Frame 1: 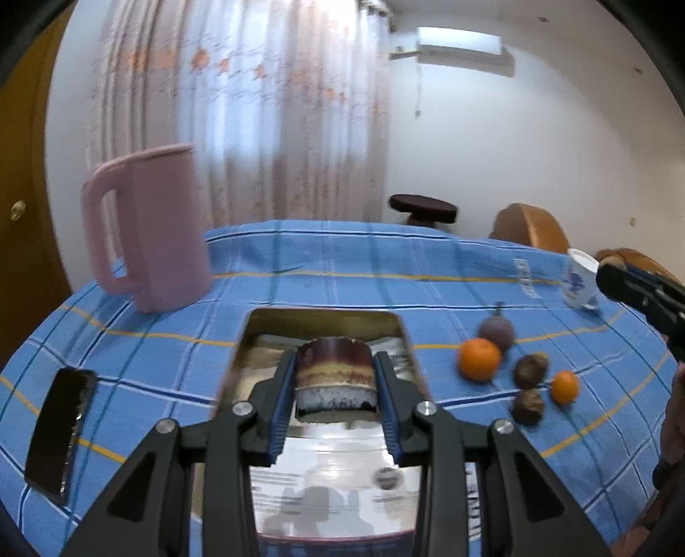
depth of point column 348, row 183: 193.1 cm
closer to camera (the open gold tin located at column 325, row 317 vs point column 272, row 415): point column 272, row 415
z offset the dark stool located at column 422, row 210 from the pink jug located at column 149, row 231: 167.9 cm
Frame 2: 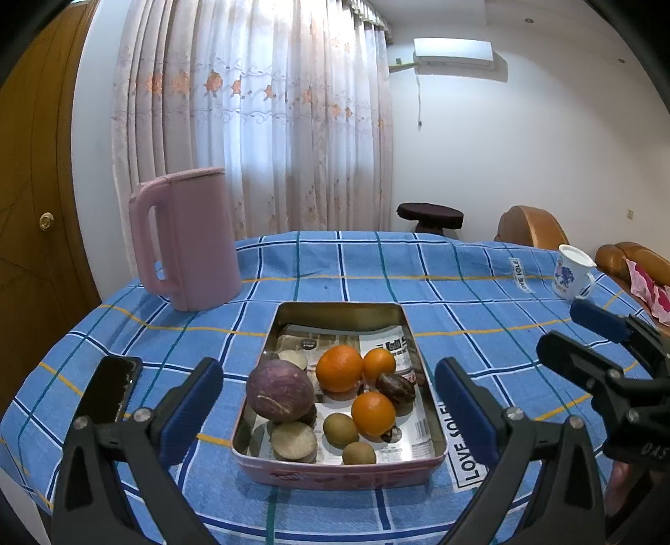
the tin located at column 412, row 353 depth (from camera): 24.4 cm
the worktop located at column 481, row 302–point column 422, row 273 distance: 12.3 cm
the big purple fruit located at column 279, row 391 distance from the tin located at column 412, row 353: 14.5 cm
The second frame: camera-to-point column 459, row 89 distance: 170.8 cm
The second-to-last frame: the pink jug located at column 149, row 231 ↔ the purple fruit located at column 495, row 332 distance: 41.6 cm
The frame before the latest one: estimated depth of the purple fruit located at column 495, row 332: 24.5 cm
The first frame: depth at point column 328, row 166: 160.3 cm
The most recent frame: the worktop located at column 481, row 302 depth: 37.9 cm
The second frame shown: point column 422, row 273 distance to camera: 45.2 cm
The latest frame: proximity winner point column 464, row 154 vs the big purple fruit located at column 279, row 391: the big purple fruit located at column 279, row 391
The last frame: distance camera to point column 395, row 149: 232.0 cm
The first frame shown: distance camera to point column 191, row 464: 6.1 cm
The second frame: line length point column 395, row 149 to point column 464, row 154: 71.9 cm
